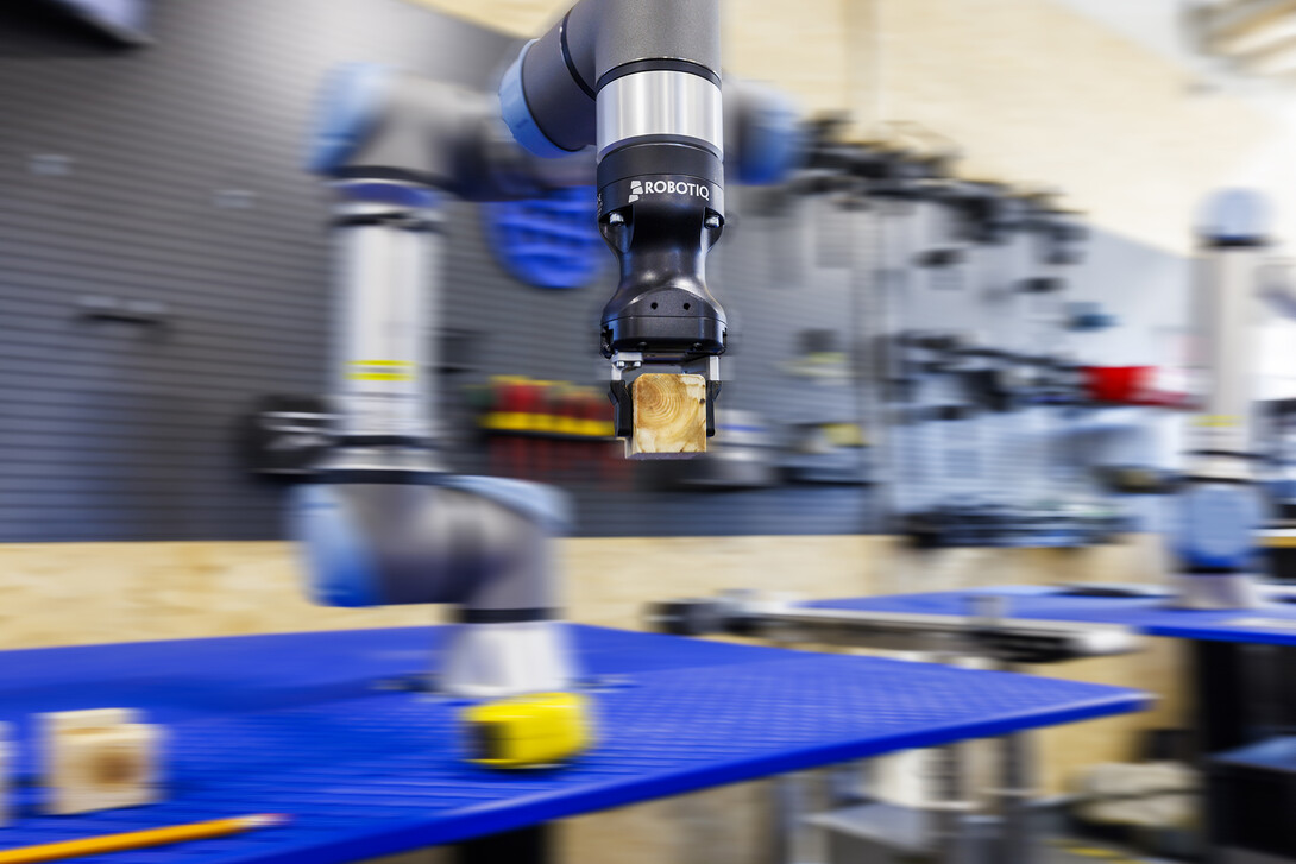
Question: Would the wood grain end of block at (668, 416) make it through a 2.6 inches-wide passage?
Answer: yep

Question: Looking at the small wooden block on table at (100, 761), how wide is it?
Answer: Best guess: 2.2 inches.

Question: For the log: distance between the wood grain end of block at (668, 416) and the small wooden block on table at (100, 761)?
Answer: approx 14.9 inches

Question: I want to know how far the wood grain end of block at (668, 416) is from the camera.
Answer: Somewhere near 32.4 inches.

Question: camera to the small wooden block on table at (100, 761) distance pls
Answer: The small wooden block on table at (100, 761) sits about 29.2 inches away.

